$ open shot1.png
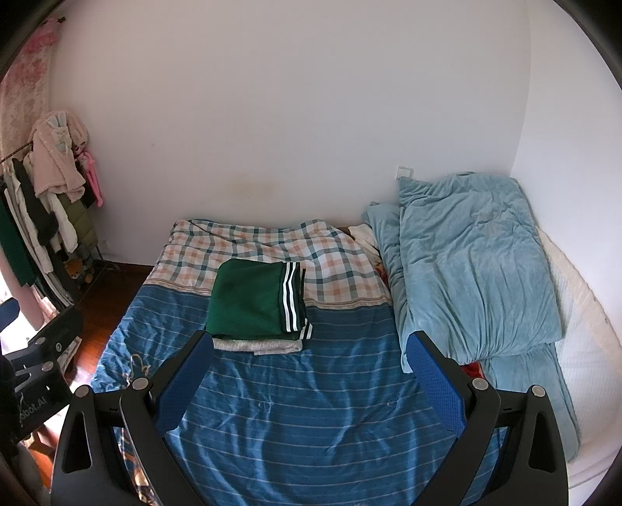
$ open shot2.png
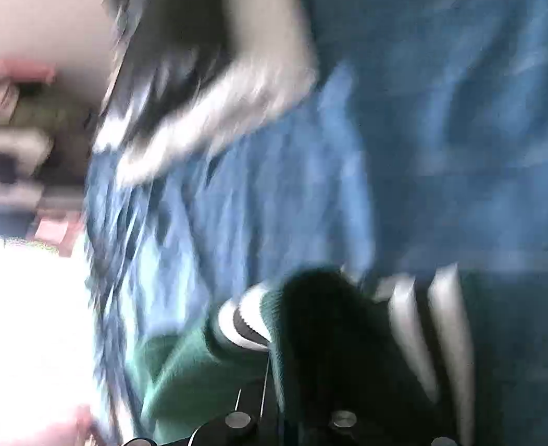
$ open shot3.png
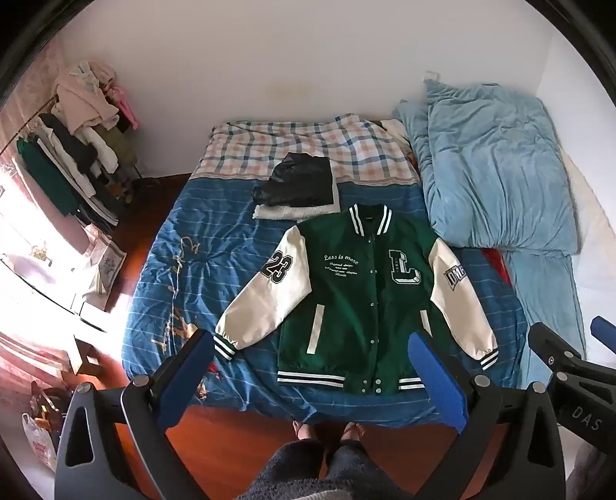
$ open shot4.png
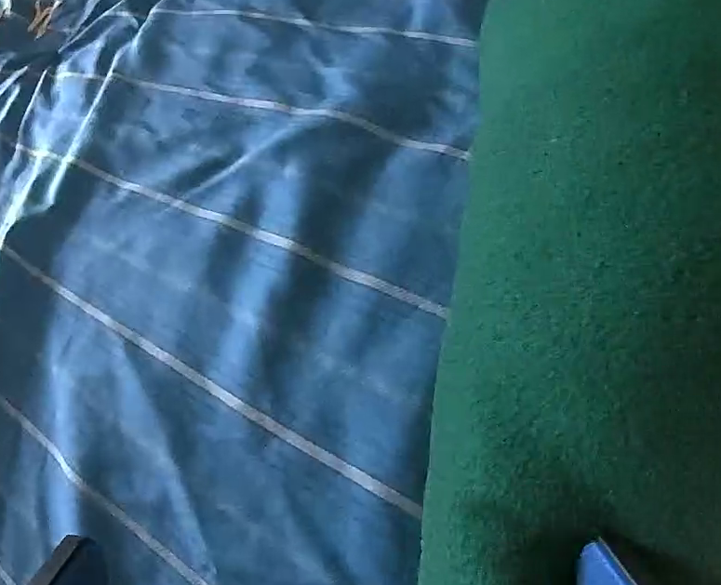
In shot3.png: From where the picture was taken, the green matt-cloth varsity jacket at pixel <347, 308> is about 0.70m away.
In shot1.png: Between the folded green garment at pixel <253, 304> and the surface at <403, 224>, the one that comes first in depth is the folded green garment at pixel <253, 304>.
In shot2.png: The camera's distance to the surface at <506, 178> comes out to 0.14m.
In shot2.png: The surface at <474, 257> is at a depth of 0.15m.
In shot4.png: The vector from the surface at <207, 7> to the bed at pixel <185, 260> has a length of 0.20m.
